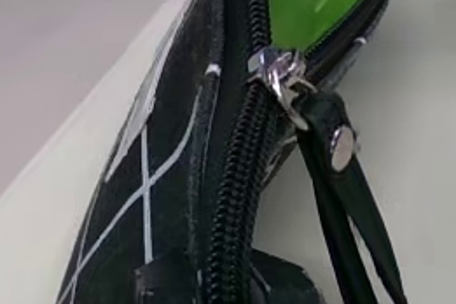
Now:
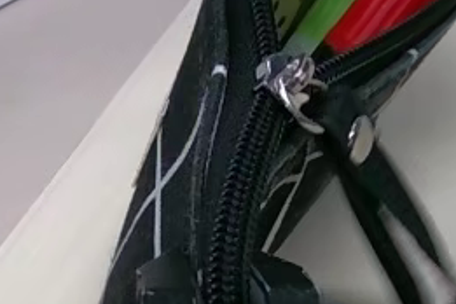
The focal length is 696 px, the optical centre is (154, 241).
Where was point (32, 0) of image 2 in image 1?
out of view
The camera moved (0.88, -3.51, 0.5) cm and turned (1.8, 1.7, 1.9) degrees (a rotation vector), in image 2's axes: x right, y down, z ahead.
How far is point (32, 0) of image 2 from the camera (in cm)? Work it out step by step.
In image 1: out of view, so can't triangulate
Estimated depth: about 57.0 cm
